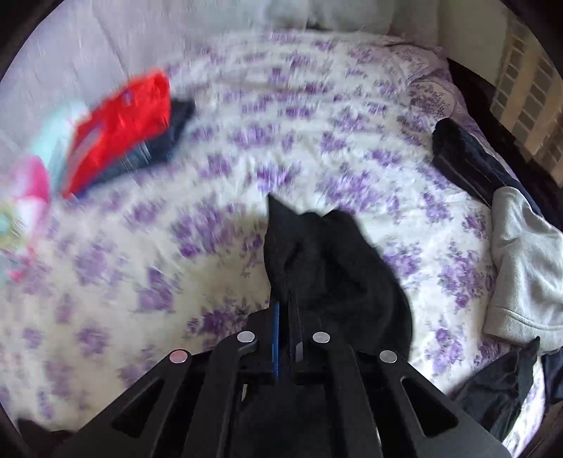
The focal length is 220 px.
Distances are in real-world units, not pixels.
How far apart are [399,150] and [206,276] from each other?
329mm

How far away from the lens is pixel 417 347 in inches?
6.02

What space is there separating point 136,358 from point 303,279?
174 mm

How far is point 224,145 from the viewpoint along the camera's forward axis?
28.9cm

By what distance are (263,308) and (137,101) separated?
32.2cm

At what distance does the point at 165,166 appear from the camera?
27.5 centimetres

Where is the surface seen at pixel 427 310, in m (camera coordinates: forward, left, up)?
(0.170, -0.141, -0.069)

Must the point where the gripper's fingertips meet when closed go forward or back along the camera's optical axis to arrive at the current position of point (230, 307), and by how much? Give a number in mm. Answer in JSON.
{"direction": "forward", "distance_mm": 45}

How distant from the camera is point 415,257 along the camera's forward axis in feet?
0.65

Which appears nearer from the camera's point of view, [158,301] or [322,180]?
[158,301]

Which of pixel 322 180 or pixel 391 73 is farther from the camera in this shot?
pixel 391 73

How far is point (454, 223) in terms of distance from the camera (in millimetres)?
218

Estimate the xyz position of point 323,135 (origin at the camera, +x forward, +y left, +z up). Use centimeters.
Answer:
(29.9, -6.2, 16.0)

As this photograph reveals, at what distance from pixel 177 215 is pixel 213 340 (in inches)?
5.67

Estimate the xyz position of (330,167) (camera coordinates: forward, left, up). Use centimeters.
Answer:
(26.2, -6.1, 9.3)

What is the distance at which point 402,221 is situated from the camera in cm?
22.0

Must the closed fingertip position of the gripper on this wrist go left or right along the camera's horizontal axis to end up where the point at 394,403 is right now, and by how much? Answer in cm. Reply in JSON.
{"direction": "right", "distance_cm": 3.2}

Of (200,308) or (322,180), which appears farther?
(322,180)

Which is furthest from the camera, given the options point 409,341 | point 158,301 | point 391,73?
point 391,73

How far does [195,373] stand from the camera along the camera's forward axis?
2.44 inches

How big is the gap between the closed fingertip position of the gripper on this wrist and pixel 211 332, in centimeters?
8.0

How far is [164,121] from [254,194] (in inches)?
7.02

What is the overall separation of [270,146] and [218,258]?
0.18 meters

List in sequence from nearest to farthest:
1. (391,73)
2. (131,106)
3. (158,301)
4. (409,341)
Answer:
(409,341), (158,301), (131,106), (391,73)

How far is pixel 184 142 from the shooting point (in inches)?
11.87

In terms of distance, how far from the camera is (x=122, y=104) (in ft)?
0.69

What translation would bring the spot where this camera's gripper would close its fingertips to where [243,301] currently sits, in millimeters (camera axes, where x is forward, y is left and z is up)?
(48, 34, -15)
